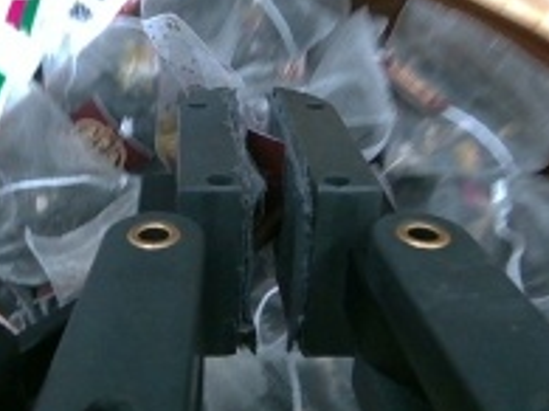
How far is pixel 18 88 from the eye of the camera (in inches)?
5.42

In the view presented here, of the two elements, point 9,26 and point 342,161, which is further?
point 9,26

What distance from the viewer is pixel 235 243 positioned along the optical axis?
0.087 m

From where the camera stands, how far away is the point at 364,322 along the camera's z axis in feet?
0.280

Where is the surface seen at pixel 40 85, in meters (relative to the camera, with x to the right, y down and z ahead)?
(-0.053, -0.027, 0.133)

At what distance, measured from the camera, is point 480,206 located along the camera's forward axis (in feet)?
0.465

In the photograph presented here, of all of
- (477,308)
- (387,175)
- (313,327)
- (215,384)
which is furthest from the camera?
(387,175)

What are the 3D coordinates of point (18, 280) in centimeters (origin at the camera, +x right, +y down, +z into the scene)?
(-5.2, 1.5, 12.0)

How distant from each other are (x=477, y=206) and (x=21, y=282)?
9.9 cm

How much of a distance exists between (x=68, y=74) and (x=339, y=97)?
6.2 cm

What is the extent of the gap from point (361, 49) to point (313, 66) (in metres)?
0.012

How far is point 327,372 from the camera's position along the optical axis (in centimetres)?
12.1

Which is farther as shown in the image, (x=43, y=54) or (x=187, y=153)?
(x=43, y=54)

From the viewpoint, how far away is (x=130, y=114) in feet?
0.448

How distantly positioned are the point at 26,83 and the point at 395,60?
90mm

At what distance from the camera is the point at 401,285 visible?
0.233ft

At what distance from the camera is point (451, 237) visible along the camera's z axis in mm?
80

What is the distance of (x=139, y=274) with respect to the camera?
70 millimetres

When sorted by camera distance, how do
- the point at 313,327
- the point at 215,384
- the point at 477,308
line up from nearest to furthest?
the point at 477,308 → the point at 313,327 → the point at 215,384

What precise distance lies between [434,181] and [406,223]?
64 mm

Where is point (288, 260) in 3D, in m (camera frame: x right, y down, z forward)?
(0.002, 0.009, 0.099)

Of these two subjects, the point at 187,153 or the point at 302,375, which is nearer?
the point at 187,153
